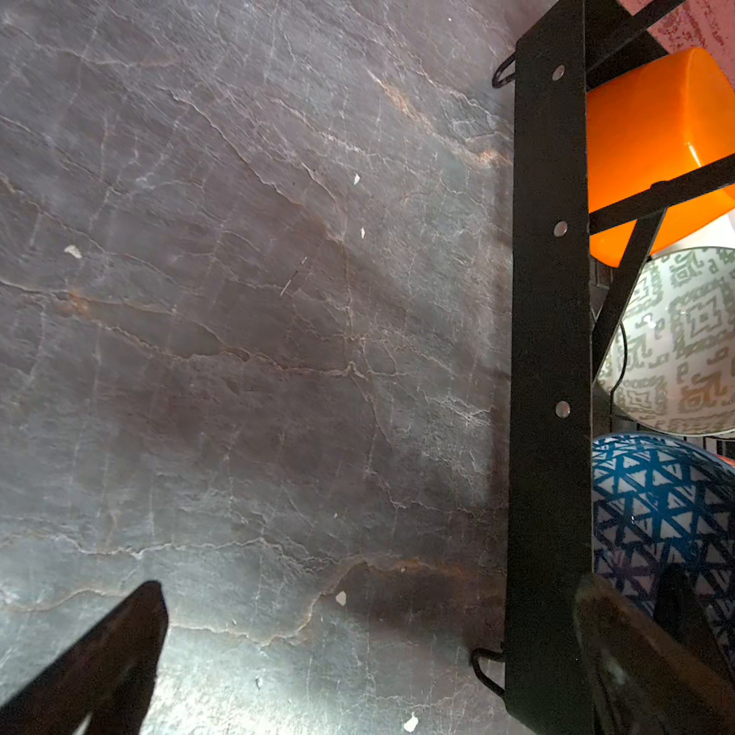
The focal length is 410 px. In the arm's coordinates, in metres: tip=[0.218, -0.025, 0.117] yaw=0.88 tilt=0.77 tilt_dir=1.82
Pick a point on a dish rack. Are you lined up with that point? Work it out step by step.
Dish rack: pixel (581, 49)
Spot straight below the gripper: (244, 515)
Offset right in the image: about 0.165 m
Offset up in the image: about 0.239 m
Image right, in the arm's axes = (cos(yaw), sin(yaw)) = (cos(0.88), sin(0.88)) = (0.637, 0.771)
Image up, in the arm's axes = (-sin(yaw), cos(yaw)) = (-0.771, 0.637)
Move = offset right * image right + offset up * image up = 0.165 * (0.637, 0.771) + 0.239 * (-0.771, 0.637) = (-0.079, 0.279) m
Target = tip + move = (0.218, -0.025) + (-0.079, 0.279) = (0.139, 0.254) m
Distance to move = sqrt((-0.079)^2 + 0.279^2) = 0.290 m
Lined up (within 0.02 m)? 0.290 >= 0.02, so no
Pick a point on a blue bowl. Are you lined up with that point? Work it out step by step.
Blue bowl: pixel (679, 509)
Spot straight below the gripper: (244, 515)
Offset right in the image: about 0.206 m
Offset up in the image: about -0.004 m
Image right, in the arm's axes = (cos(yaw), sin(yaw)) = (cos(0.88), sin(0.88)) = (0.637, 0.771)
Image up, in the arm's axes = (-sin(yaw), cos(yaw)) = (-0.771, 0.637)
Move = offset right * image right + offset up * image up = 0.206 * (0.637, 0.771) + (-0.004) * (-0.771, 0.637) = (0.134, 0.156) m
Target = tip + move = (0.218, -0.025) + (0.134, 0.156) = (0.352, 0.131) m
Distance to move = sqrt(0.134^2 + 0.156^2) = 0.206 m
Lined up (within 0.02 m)? 0.206 >= 0.02, so no
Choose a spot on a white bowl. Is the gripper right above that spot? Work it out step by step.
White bowl: pixel (716, 323)
Spot straight below the gripper: (244, 515)
Offset right in the image: about 0.312 m
Offset up in the image: about 0.105 m
Image right, in the arm's axes = (cos(yaw), sin(yaw)) = (cos(0.88), sin(0.88)) = (0.637, 0.771)
Image up, in the arm's axes = (-sin(yaw), cos(yaw)) = (-0.771, 0.637)
Move = offset right * image right + offset up * image up = 0.312 * (0.637, 0.771) + 0.105 * (-0.771, 0.637) = (0.118, 0.307) m
Target = tip + move = (0.218, -0.025) + (0.118, 0.307) = (0.336, 0.282) m
Distance to move = sqrt(0.118^2 + 0.307^2) = 0.329 m
Lined up (within 0.02 m)? 0.329 >= 0.02, so no
